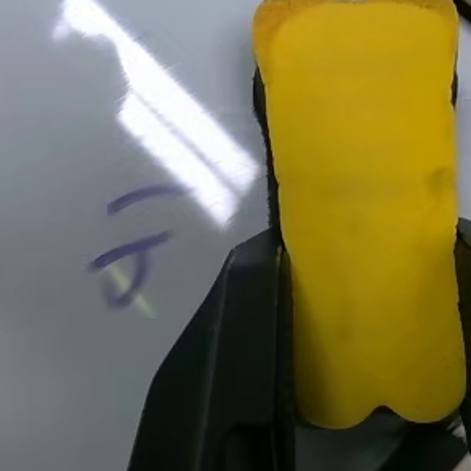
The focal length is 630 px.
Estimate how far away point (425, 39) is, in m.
0.10
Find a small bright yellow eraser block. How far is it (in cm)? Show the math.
Pixel: (356, 71)
Edge pixels: (354, 0), (372, 411)
Span in pixels = sqrt((372 - 354)^2 + (411 - 0)^2) = 411 px
Real span ≈ 6.1 cm
Distance from the camera = focal length * real span / span in pixels = 630 * 6.1 / 411 = 9.4 cm
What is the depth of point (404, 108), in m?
0.09
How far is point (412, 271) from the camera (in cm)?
8.8
